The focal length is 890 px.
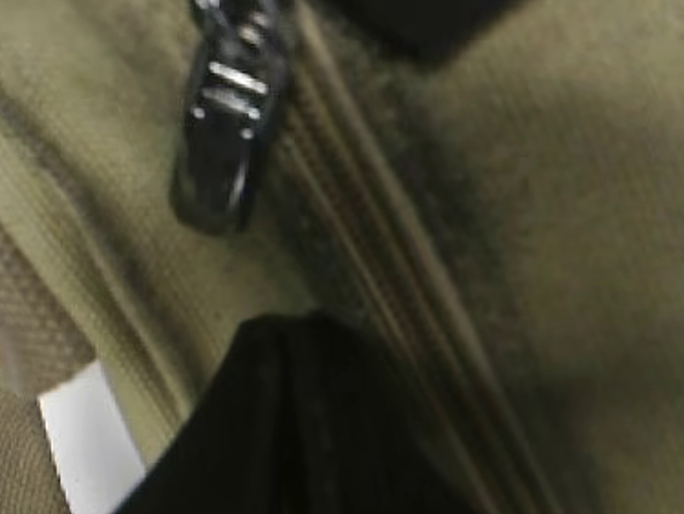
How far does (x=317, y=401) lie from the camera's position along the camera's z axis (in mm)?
97

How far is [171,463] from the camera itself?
0.09 metres

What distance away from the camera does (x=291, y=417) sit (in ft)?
0.33

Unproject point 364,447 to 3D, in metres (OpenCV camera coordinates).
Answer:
(0.002, 0.018, 0.088)

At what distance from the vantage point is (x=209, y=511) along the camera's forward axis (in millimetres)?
77

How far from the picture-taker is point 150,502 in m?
0.08

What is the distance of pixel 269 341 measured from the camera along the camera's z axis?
4.41 inches

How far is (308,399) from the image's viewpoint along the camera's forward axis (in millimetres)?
98

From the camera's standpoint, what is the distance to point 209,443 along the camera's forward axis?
88 mm

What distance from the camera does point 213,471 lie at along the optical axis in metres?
0.08
